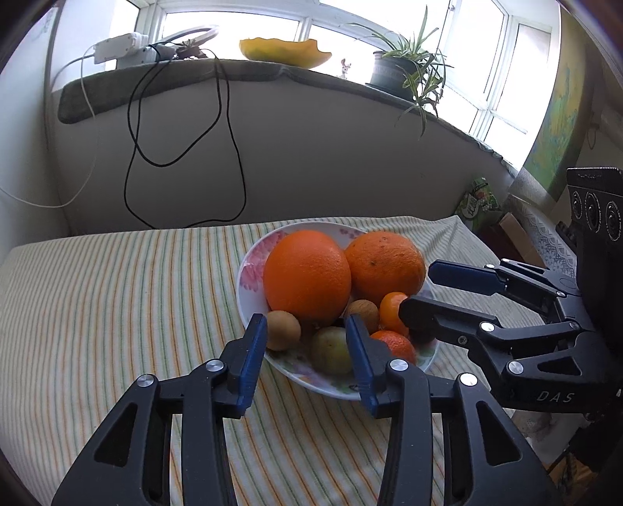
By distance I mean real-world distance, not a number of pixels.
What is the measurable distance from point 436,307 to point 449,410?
57 millimetres

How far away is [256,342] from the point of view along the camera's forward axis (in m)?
0.096

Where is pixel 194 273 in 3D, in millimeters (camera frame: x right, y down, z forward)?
(-104, 14, 205)

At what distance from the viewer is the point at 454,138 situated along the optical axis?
20.86 inches

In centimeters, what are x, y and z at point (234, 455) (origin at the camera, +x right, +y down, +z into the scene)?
(-4.5, 12.4, 10.7)

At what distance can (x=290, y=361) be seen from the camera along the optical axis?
141 mm

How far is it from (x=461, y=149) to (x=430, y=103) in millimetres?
349

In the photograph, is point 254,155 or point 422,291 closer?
point 422,291

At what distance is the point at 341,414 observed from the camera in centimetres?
14.4

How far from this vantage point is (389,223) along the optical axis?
0.343m

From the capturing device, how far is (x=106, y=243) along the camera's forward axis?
19.8 cm

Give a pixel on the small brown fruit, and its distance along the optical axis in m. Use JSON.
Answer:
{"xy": [283, 330], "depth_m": 0.136}

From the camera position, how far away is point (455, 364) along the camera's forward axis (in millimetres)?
186

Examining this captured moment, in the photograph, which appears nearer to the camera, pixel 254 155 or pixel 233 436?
pixel 233 436

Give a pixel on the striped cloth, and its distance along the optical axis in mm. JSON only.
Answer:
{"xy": [117, 296], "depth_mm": 162}

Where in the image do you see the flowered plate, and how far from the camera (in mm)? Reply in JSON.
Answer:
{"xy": [249, 273], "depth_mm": 184}

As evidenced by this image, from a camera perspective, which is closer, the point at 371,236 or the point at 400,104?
the point at 371,236

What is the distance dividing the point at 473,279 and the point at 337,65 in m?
1.187

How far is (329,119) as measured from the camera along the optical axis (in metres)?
0.412

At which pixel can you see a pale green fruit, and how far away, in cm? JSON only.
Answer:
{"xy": [331, 349], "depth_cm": 13.9}

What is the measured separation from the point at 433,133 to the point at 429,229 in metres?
0.341
